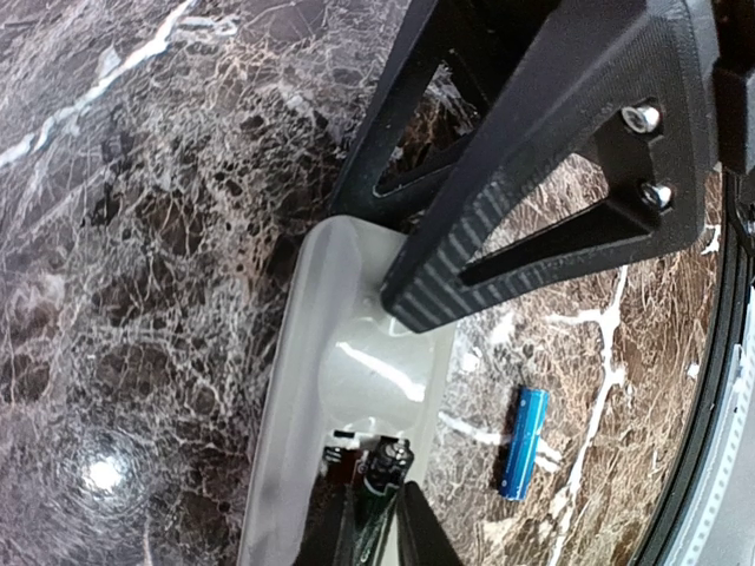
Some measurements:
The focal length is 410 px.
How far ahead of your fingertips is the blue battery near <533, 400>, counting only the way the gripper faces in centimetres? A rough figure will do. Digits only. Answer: 4
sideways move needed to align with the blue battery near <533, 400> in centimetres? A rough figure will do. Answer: right by 6
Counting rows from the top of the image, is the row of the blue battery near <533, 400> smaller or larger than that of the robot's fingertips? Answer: smaller
